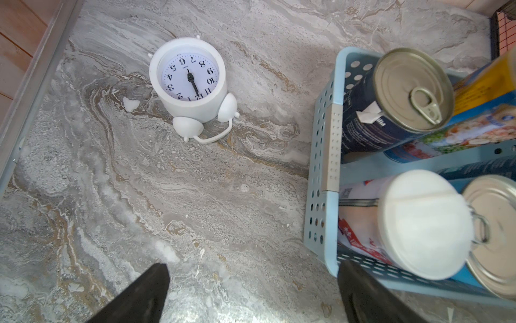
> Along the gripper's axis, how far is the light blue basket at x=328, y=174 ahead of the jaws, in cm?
Looking down the gripper's axis, the fingertips are behind the light blue basket at x=328, y=174 by 7.5 cm.
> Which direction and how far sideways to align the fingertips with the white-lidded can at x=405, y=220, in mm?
I need to move sideways to line up with the white-lidded can at x=405, y=220, and the move is 98 mm to the right.
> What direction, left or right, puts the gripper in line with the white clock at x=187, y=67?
In this image, the white clock at x=187, y=67 sits on the gripper's left.
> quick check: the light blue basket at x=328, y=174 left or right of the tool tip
In this image, the light blue basket at x=328, y=174 sits on the gripper's right.
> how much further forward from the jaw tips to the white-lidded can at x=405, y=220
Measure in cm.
The approach depth from the fingertips to the white-lidded can at x=405, y=220 is about 2.6 cm.
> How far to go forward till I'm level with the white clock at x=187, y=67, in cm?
The along-axis distance from the fingertips to the white clock at x=187, y=67 works out to 18.6 cm.
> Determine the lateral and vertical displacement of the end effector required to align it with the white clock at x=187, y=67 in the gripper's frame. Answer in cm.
The in-plane displacement from the gripper axis to the white clock at x=187, y=67 amounts to 8.1 cm to the left and 8.7 cm up.
